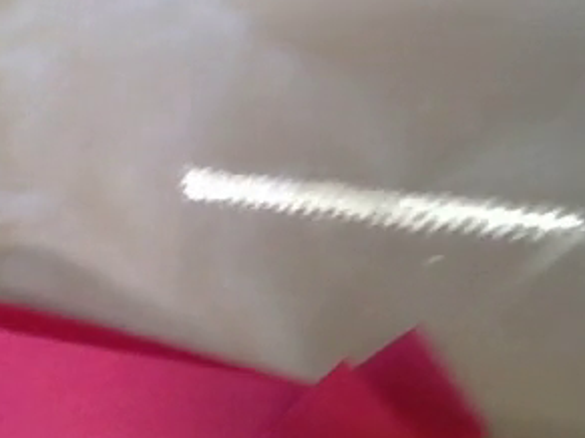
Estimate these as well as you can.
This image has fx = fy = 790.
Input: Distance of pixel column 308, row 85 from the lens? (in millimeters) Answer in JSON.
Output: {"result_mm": 95}
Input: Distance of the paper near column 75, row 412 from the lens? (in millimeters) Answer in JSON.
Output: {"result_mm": 111}
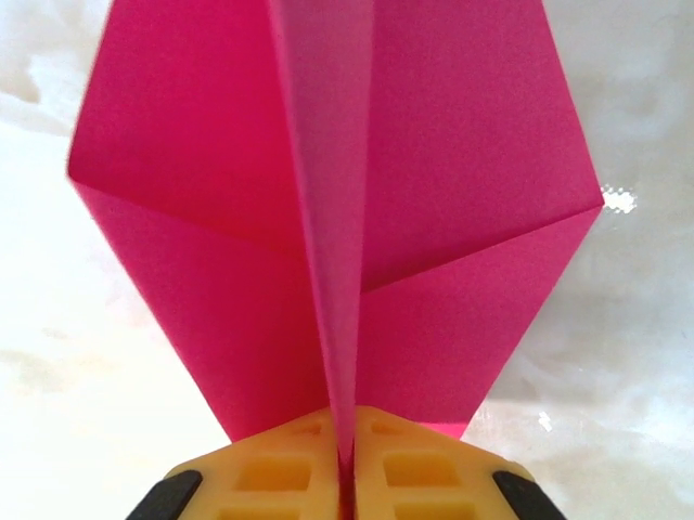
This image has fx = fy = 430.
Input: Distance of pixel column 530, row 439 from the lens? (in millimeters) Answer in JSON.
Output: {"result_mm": 102}
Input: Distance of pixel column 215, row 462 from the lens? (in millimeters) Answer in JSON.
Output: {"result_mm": 66}
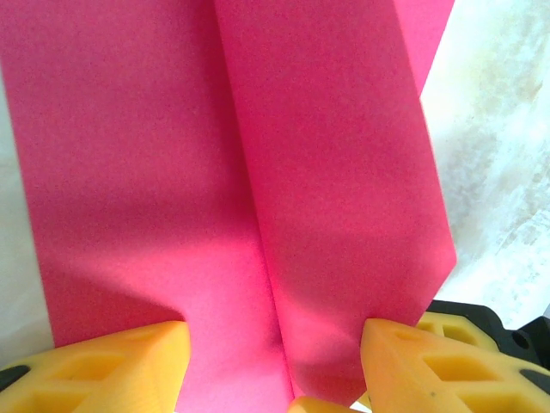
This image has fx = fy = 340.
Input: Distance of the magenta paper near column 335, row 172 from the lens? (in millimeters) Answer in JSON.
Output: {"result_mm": 78}
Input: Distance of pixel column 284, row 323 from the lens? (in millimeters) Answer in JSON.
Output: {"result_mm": 99}
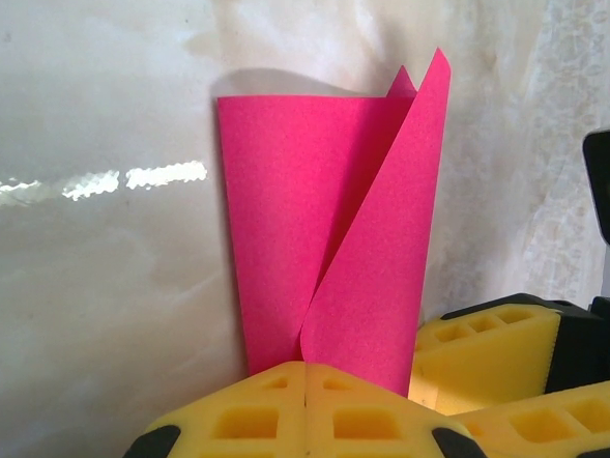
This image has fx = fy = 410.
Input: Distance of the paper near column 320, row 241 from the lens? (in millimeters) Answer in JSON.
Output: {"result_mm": 94}
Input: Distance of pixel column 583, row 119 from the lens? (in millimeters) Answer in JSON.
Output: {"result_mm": 310}
